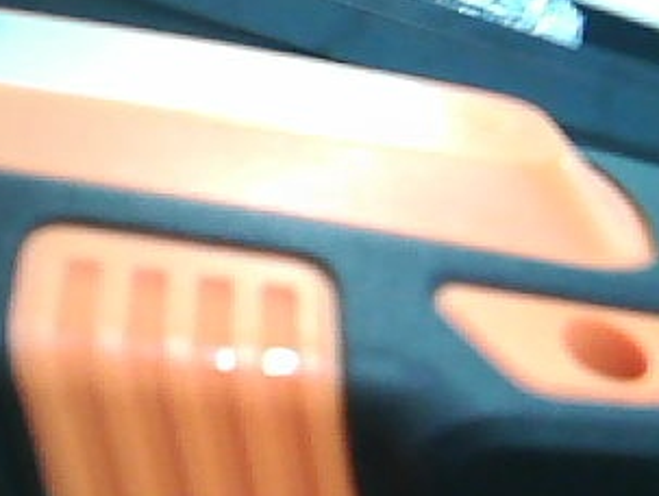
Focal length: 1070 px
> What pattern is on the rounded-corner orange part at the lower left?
parallel vertical grooves
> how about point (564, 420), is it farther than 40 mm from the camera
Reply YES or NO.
YES.
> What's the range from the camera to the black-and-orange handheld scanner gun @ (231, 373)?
~63 mm.
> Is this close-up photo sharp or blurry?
The photo is blurry.
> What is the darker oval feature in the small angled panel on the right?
a round recess or hole
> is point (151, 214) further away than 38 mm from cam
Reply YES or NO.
YES.
